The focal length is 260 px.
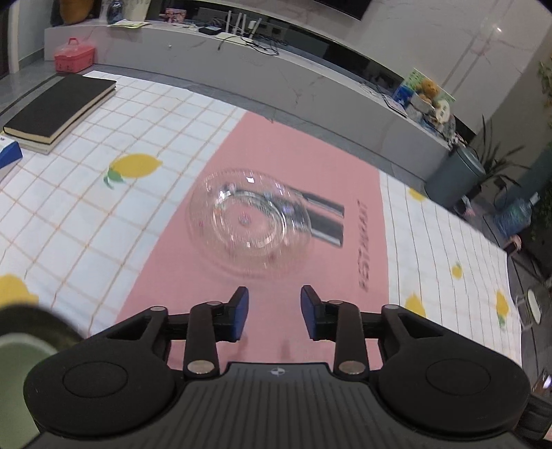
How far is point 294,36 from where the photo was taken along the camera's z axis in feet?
4.044

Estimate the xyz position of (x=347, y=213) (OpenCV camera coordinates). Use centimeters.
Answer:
(10.8, -2.5, 37.9)

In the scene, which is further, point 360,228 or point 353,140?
point 353,140

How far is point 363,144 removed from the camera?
1.439m

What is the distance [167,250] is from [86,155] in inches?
7.82

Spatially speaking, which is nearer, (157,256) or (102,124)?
(157,256)

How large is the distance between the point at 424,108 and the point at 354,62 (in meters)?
0.518

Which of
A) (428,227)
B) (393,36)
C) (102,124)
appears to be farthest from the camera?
(393,36)

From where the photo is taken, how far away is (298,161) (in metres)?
0.413

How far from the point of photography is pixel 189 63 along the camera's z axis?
1183 mm

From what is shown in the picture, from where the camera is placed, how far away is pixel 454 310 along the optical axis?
1.132ft

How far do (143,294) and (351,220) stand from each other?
11.64 inches

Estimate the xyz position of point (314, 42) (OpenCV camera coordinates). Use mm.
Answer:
(232, -1140, 1247)

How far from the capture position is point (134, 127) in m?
0.337

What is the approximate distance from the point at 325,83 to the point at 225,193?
3.938ft

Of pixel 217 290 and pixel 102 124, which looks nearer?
pixel 217 290

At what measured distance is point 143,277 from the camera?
22.3 cm

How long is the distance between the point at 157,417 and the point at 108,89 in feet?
1.697

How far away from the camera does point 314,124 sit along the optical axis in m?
1.401

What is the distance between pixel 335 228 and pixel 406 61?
1501 millimetres

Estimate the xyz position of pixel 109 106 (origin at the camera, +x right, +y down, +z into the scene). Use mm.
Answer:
(-298, -220, 348)

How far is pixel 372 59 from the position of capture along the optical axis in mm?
1244

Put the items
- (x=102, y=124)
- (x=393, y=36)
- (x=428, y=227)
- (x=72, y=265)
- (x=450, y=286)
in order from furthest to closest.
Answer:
1. (x=393, y=36)
2. (x=428, y=227)
3. (x=450, y=286)
4. (x=102, y=124)
5. (x=72, y=265)
